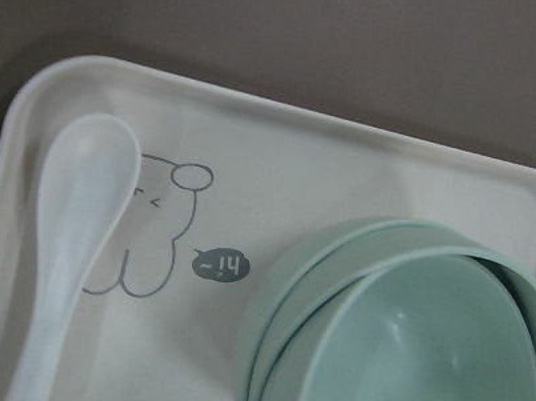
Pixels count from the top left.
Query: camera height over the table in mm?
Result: 265
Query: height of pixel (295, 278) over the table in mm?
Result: 47
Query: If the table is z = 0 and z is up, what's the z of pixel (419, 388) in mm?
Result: 36
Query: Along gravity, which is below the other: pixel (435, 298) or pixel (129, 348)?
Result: pixel (129, 348)
